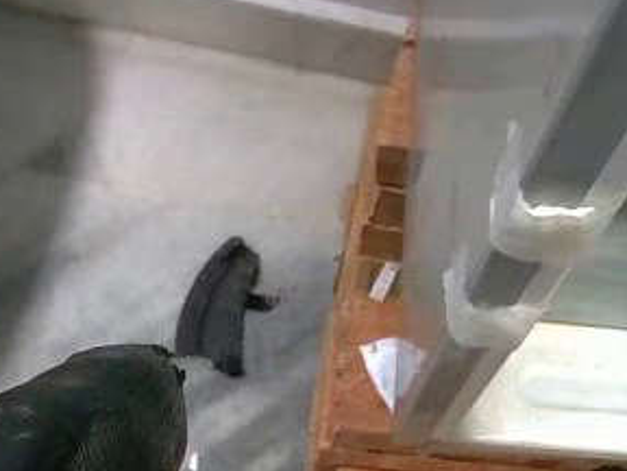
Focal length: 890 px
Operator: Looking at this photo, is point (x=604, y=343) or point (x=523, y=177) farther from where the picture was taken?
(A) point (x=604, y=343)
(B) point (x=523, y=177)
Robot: (A)
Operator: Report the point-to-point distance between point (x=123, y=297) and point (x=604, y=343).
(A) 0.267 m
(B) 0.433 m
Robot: (B)
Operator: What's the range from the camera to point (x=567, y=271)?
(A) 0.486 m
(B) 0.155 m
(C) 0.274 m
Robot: (C)
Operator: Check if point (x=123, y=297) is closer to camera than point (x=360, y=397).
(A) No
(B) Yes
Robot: (A)
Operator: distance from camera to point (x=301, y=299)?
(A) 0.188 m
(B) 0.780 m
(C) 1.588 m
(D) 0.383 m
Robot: (B)
